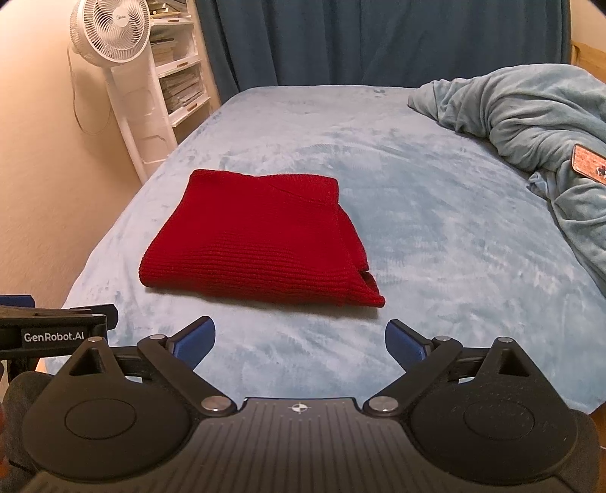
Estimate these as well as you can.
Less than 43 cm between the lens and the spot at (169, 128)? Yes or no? No.
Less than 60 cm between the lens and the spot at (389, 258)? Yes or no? Yes.
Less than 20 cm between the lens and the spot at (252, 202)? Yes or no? No.
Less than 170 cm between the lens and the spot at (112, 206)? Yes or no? Yes.
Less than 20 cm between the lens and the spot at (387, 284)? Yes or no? No.
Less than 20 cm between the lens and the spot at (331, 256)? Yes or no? No.
